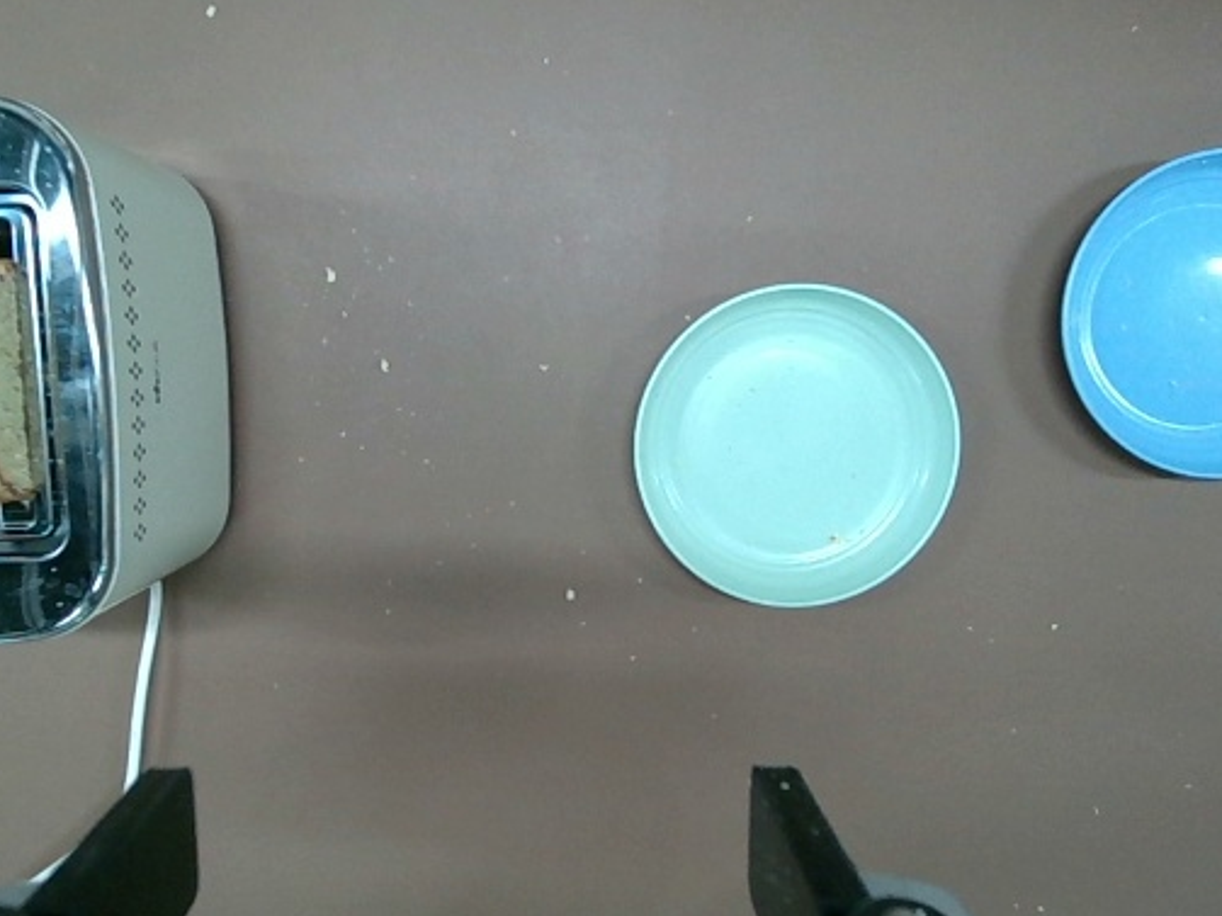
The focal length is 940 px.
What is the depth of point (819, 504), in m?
0.587
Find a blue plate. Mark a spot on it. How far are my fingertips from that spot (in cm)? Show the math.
Where the fingertips would meet: pixel (476, 786), depth ≈ 16.4 cm
Blue plate: pixel (1184, 304), depth ≈ 57.2 cm
Forward = object depth − fingertip depth = 57.2 − 16.4 = 40.8 cm
Right of the fingertips ≈ 40.9 cm
Down from the fingertips ≈ -13.9 cm
Distance = √(forward² + right² + down²) = √(40.8² + 40.9² + (-13.9)²) = 59.4 cm
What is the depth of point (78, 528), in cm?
42.3
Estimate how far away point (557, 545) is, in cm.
60.1
